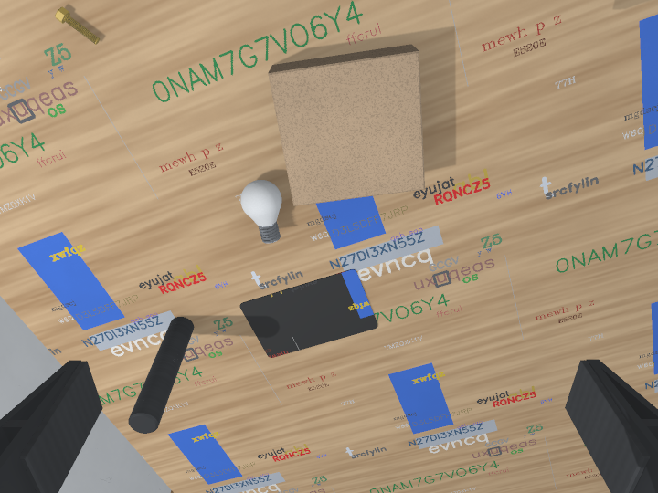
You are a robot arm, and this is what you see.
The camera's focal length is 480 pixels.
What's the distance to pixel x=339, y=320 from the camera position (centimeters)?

Estimated at 34 cm.

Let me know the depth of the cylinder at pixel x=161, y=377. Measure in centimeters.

About 29 cm from the camera.

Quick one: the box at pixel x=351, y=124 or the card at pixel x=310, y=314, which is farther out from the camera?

That's the card.

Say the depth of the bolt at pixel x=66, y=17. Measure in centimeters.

I'd estimate 24 cm.

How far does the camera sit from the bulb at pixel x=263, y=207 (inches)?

It's roughly 11 in from the lens.

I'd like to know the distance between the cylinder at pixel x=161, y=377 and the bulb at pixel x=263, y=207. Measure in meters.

Around 0.12 m.

